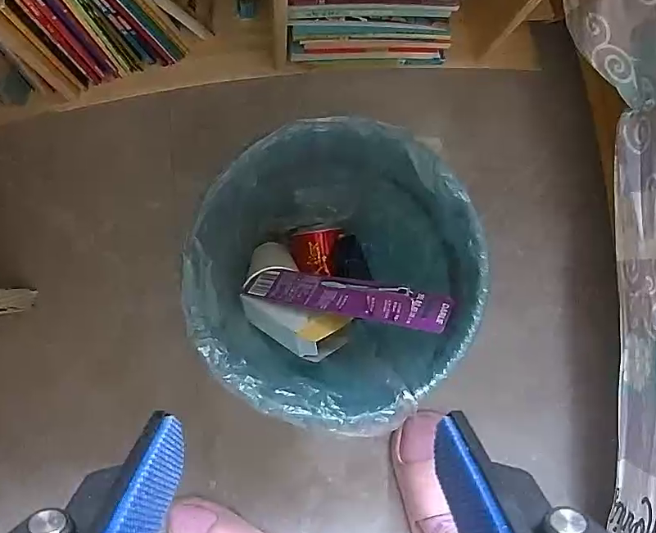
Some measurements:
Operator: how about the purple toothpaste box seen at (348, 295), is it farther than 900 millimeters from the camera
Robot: nope
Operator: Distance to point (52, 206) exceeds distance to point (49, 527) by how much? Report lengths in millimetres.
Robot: 561 millimeters
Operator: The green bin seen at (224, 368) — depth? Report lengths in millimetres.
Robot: 371 millimeters
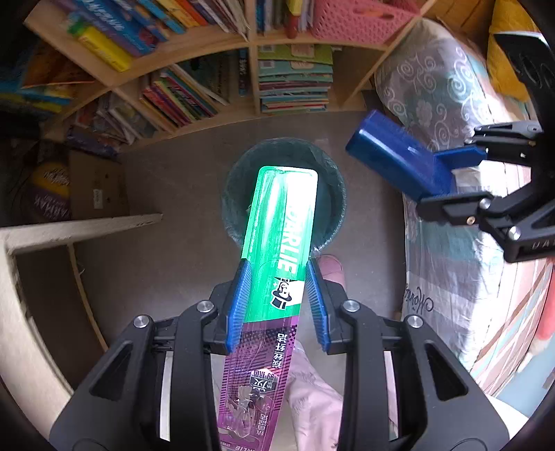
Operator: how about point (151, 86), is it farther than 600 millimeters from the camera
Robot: nope
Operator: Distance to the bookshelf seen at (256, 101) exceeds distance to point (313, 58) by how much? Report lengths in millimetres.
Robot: 119 millimeters
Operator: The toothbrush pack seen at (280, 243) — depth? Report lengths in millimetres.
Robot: 126 millimeters
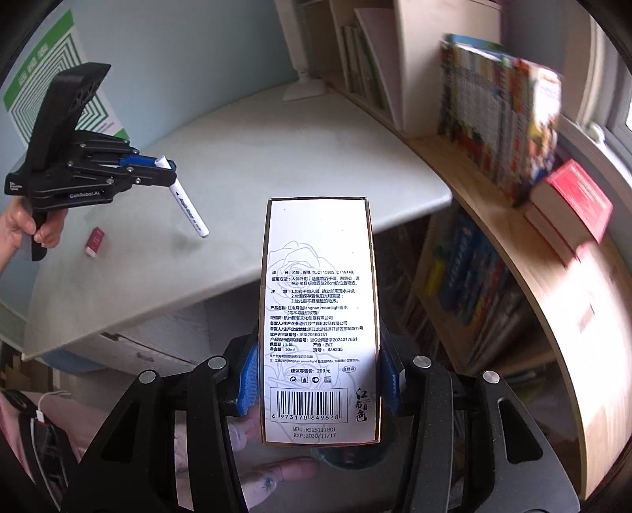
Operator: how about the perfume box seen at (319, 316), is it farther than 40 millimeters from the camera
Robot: yep
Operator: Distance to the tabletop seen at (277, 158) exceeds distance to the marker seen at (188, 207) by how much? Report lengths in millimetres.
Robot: 146 millimeters
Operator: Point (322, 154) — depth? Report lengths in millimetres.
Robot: 363 millimeters
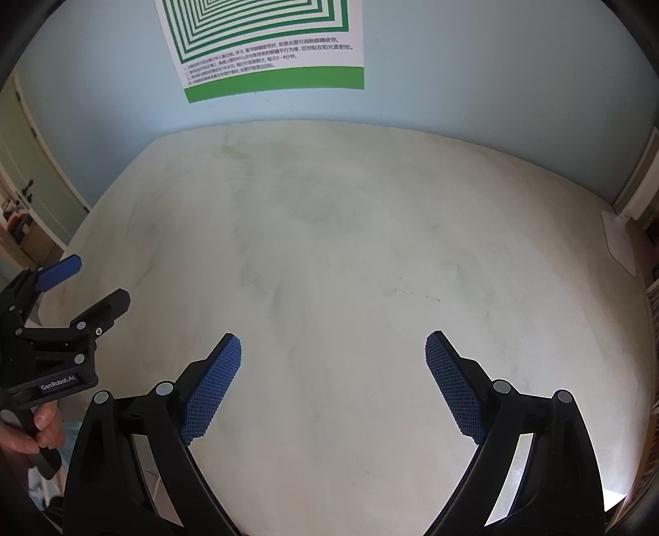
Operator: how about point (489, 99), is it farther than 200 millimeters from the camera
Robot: yep
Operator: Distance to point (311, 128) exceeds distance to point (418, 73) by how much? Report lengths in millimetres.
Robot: 121 millimeters
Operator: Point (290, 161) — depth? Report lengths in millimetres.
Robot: 407 millimeters
